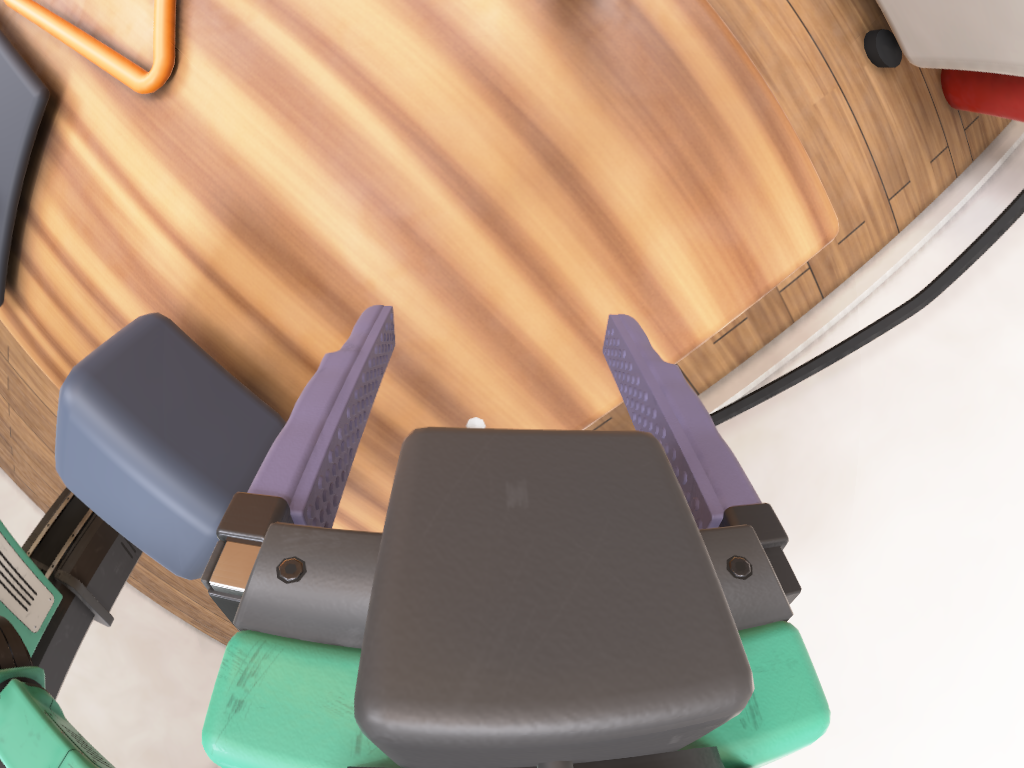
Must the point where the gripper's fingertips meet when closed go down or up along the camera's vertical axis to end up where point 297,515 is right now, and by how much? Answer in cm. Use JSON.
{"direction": "down", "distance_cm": 4.7}

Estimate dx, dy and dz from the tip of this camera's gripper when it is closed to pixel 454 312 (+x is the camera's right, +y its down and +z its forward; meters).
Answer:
(-0.029, -0.020, 0.083)

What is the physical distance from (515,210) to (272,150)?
140mm

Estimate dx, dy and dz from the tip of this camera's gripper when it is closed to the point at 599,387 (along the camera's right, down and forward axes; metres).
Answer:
(0.060, 0.023, 0.111)

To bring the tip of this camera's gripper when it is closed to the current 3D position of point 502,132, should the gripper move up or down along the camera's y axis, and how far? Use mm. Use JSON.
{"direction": "up", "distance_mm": 104}

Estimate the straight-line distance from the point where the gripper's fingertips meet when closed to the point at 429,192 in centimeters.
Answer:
9.9

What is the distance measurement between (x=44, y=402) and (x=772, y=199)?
253.9cm

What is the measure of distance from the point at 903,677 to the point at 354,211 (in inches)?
37.03

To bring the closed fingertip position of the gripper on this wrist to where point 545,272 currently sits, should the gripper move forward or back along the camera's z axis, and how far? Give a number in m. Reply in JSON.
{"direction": "forward", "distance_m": 0.071}

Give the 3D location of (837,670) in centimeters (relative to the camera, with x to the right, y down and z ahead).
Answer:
(56.3, 49.6, 50.7)

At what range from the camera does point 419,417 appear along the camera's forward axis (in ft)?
0.950

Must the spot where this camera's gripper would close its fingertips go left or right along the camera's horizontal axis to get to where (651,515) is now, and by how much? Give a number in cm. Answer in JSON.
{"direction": "right", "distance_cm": 1.8}

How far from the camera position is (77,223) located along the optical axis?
0.656 feet

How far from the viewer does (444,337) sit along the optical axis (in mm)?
259

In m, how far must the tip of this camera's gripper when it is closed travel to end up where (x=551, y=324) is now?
0.093

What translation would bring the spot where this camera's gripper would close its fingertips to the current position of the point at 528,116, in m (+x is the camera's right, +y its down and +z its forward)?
(0.012, -0.112, 0.026)

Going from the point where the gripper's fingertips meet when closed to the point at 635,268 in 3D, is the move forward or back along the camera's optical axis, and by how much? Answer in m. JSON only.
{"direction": "forward", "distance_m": 0.069}

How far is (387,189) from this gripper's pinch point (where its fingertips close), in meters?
0.111

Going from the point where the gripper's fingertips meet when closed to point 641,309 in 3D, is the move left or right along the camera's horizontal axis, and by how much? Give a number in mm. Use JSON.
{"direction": "right", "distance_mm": 80}

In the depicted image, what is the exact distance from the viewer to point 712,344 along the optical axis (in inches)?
44.55
